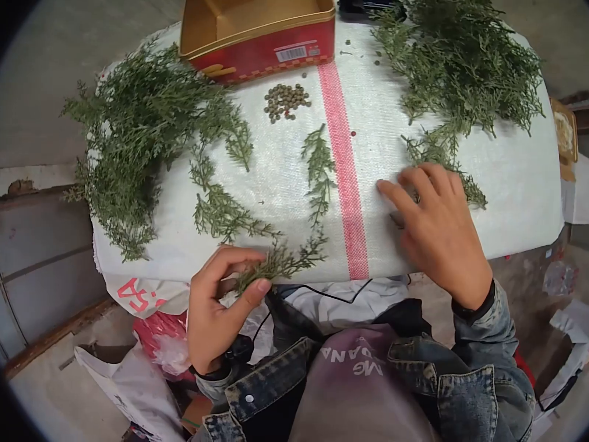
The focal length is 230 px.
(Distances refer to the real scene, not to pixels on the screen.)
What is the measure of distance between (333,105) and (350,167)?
0.094 metres

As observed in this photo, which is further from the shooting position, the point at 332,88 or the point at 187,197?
the point at 187,197

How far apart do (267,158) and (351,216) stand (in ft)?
0.467

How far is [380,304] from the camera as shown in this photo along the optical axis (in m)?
0.406

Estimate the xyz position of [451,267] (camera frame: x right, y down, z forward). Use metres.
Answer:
(0.155, 0.048, 0.183)

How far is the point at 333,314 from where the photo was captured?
398 millimetres

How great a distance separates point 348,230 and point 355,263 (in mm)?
50

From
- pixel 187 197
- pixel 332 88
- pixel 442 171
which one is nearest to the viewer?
pixel 442 171

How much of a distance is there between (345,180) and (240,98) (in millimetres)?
199

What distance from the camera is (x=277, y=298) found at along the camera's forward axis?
0.449 metres

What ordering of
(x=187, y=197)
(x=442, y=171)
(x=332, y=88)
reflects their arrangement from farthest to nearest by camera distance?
1. (x=187, y=197)
2. (x=332, y=88)
3. (x=442, y=171)

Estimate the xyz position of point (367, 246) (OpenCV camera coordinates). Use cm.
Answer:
(10.4, 3.7, 30.9)

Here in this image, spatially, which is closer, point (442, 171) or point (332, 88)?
point (442, 171)

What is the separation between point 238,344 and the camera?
0.859ft

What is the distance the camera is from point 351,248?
1.028 ft

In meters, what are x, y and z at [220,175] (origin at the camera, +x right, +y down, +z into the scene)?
(-0.110, -0.066, 0.318)

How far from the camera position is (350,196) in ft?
0.992

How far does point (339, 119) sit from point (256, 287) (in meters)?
0.240

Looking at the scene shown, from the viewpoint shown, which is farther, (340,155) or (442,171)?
(340,155)

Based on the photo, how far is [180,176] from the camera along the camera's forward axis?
33.4 centimetres

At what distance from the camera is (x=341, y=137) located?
11.50 inches

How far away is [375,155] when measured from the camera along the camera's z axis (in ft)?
0.946

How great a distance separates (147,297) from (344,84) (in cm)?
93.4
